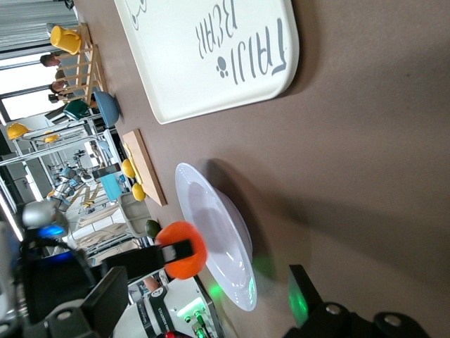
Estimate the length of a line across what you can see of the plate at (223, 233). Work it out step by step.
Actual span ≈ 19.0 cm
Edges: (188, 164), (255, 307)
Span in pixels = √((255 − 188)² + (307 − 164)²) = 158 px
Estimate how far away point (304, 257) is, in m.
0.26
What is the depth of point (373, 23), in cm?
12.7
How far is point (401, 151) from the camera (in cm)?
13.7
